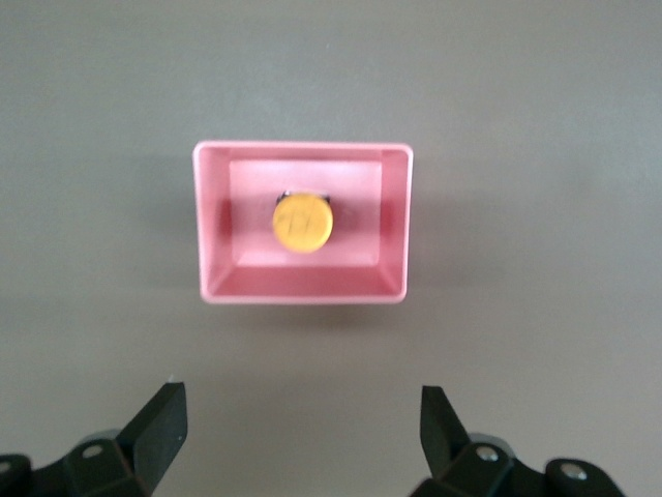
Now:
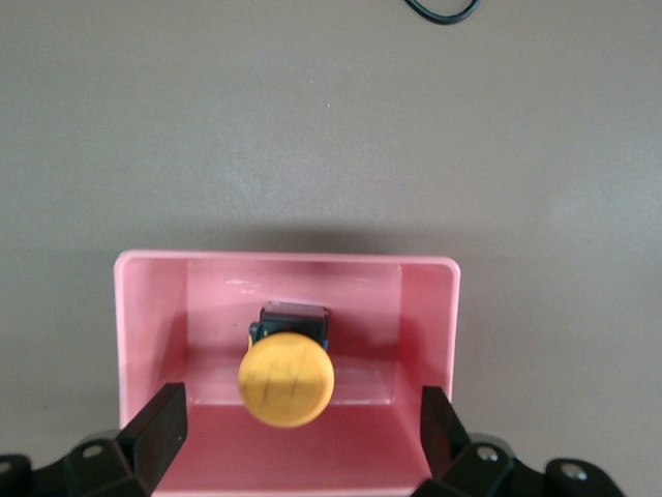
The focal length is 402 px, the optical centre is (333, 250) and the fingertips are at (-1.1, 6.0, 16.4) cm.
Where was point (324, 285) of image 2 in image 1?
[325, 177]
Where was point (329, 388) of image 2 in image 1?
[329, 226]
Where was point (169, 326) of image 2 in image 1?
[220, 205]
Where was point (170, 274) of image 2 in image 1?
[221, 169]
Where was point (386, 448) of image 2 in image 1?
[369, 284]
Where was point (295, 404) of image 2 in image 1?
[308, 236]
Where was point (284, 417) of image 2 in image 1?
[301, 244]
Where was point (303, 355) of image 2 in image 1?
[313, 204]
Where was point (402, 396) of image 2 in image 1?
[382, 258]
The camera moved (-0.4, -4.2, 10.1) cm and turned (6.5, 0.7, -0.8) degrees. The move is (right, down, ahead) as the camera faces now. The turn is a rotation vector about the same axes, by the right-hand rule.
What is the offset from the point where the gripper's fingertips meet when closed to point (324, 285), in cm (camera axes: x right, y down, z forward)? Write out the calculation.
Same point in image 1: (325, 177)
Lens distortion: small
Without the rotation = (325, 177) rotated by (-6.5, -0.7, 0.8) degrees = (321, 223)
Disparity in y = 223 - 285 = -62 px
Pixels from centre = 223 - 250 = -27 px
Depth = (focal length * move down - pixels from centre * move ahead) / disparity = (402 * (-4.2) - (-27) * 10.1) / (-62) = (-1688.4 - (-272.7)) / (-62) = -1415.7 / (-62) = 22.8 cm
Right of the camera = (x - centre x) * depth / focal length = (324 - 333) * 22.8 / 402 = -0.5 cm
Down from the camera = (y - centre y) * depth / focal length = (285 - 250) * 22.8 / 402 = 2.0 cm
Offset = (right, down, depth) - fingertips = (-0.5, 2.0, 22.8) - (-1.1, 6.0, 16.4) = (0.6, -4.0, 6.4) cm
Would the fingertips close on that exact spot? no
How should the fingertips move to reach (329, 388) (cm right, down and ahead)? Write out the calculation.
Same point in image 1: (329, 226)
Lens distortion: small
Without the rotation = (329, 226) rotated by (-6.5, -0.7, 0.8) degrees = (324, 272)
Disparity in y = 272 - 388 = -116 px
Pixels from centre = 272 - 250 = 22 px
Depth = (focal length * move down - pixels from centre * move ahead) / disparity = (402 * (-4.2) - 22 * 10.1) / (-116) = (-1688.4 - 222.2) / (-116) = -1910.6 / (-116) = 16.5 cm
Right of the camera = (x - centre x) * depth / focal length = (329 - 333) * 16.5 / 402 = -0.2 cm
Down from the camera = (y - centre y) * depth / focal length = (388 - 250) * 16.5 / 402 = 5.7 cm
Offset = (right, down, depth) - fingertips = (-0.2, 5.7, 16.5) - (-1.1, 6.0, 16.4) = (0.9, -0.3, 0.1) cm
Would the fingertips close on that exact spot? yes
